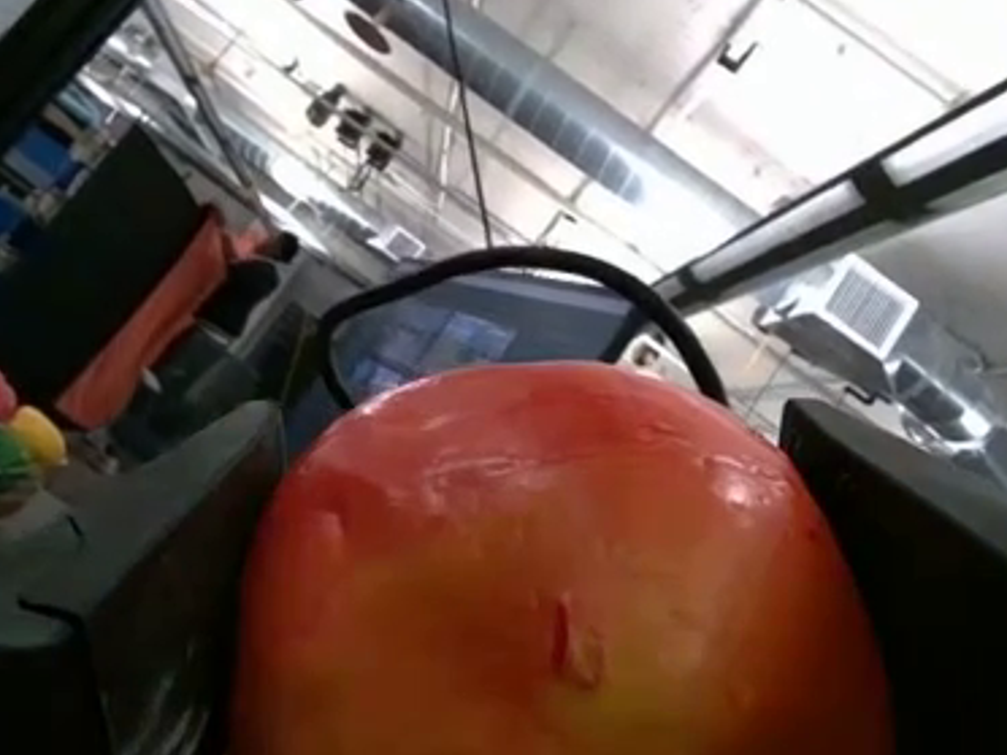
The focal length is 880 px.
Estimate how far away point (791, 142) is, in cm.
314.2
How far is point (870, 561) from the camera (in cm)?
8.8
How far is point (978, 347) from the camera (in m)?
3.57
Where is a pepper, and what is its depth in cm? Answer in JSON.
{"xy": [550, 575], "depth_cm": 7.8}
